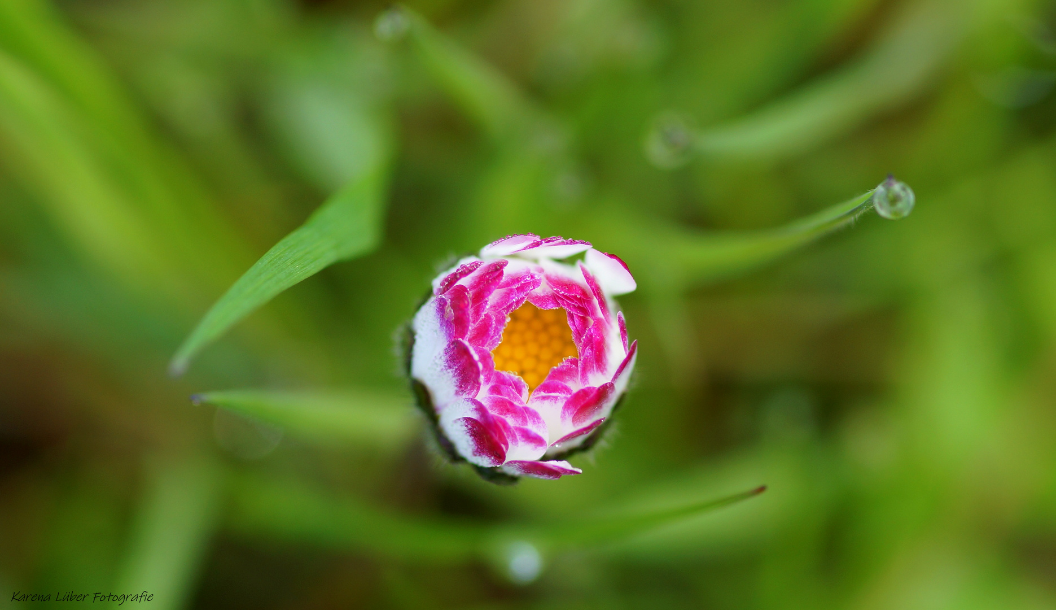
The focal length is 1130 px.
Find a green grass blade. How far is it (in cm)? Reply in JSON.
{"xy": [713, 249], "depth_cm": 7.1}
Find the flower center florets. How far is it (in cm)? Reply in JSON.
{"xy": [534, 343], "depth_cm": 5.6}
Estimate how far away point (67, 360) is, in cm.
8.6
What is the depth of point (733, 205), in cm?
9.7
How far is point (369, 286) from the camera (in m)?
0.091
